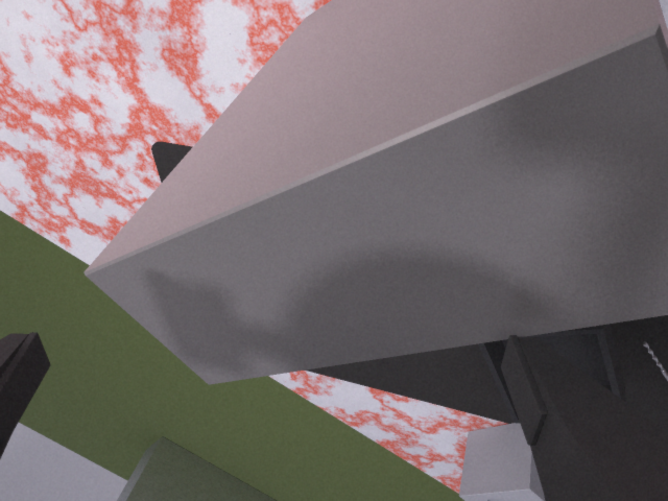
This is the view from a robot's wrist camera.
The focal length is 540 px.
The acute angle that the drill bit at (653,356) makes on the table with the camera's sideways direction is 49°.
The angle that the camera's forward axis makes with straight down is 47°.
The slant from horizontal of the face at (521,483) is 90°.
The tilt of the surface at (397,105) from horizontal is 90°.
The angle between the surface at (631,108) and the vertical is 90°.
